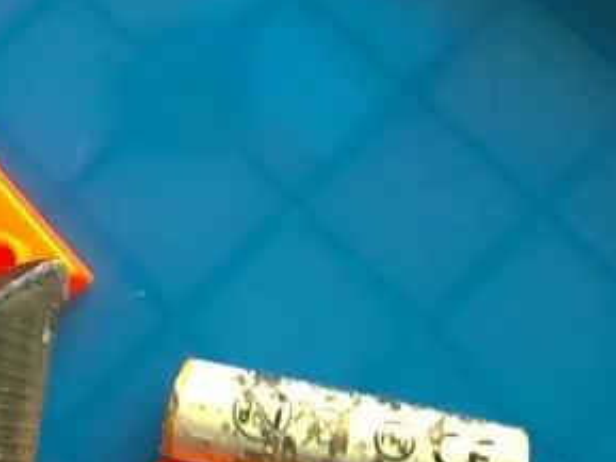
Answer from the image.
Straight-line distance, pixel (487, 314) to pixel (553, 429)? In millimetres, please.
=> 19 mm
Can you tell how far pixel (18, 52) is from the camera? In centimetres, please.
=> 13.9 cm
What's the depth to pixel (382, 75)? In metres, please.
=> 0.138 m
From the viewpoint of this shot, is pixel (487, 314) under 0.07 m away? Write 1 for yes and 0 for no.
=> 0
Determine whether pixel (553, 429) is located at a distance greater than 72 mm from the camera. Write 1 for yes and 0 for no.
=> 1
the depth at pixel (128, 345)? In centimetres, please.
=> 13.0 cm
